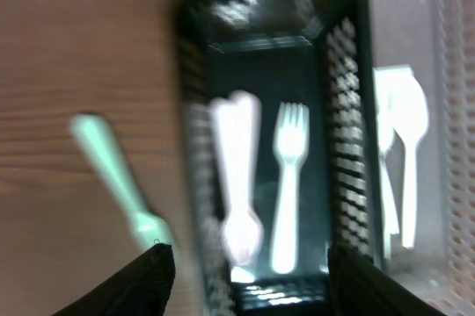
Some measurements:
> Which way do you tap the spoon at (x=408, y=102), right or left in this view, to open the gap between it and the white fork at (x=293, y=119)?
right
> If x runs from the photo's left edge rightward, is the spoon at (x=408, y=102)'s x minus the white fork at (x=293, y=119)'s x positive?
yes
